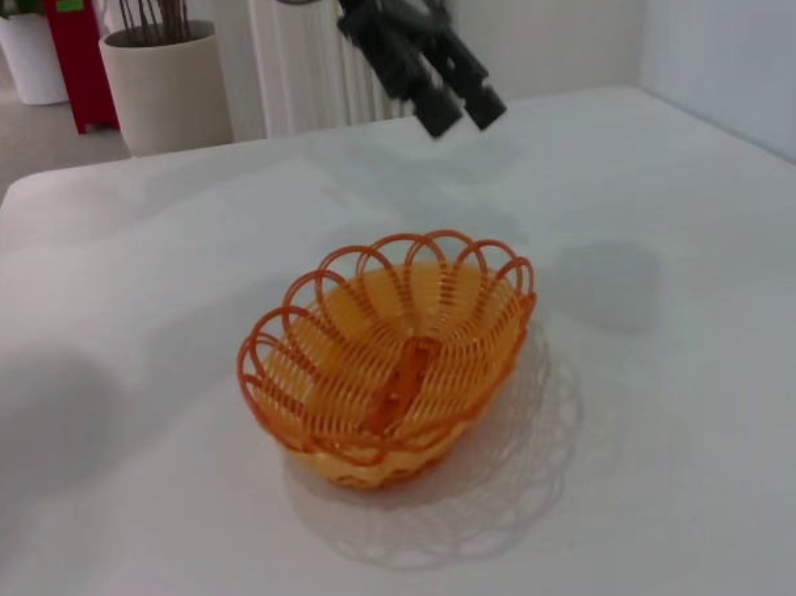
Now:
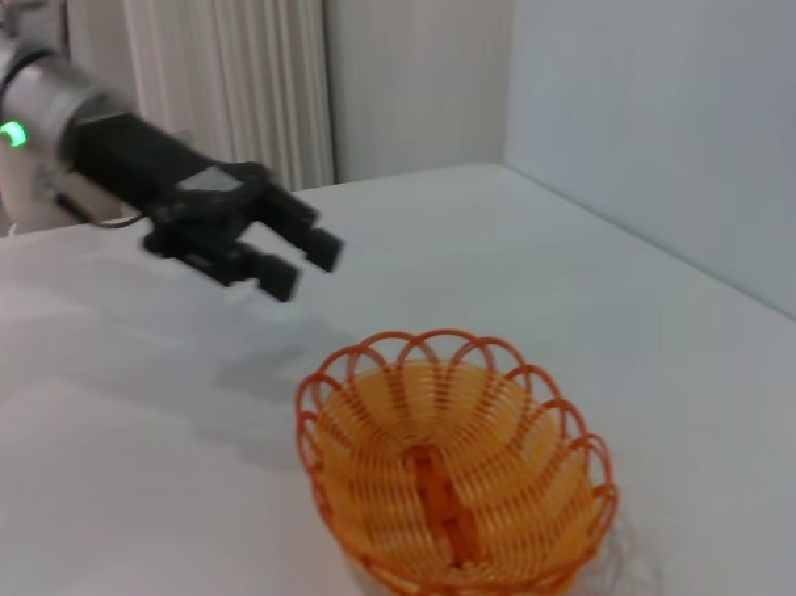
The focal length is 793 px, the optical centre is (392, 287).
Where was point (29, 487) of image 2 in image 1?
[176, 386]
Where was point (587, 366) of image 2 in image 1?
[732, 293]
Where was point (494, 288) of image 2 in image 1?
[628, 212]
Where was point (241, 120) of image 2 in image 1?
[354, 50]
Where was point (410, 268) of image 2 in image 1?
[537, 192]
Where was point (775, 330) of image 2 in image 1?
out of view
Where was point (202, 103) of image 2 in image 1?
[317, 32]
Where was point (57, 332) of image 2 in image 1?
[193, 246]
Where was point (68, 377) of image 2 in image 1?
[206, 287]
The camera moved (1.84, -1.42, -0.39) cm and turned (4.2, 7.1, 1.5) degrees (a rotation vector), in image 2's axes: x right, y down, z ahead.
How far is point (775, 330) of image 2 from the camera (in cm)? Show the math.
Same point in image 1: out of view, so can't triangulate
Depth by eye ≈ 50.8 cm
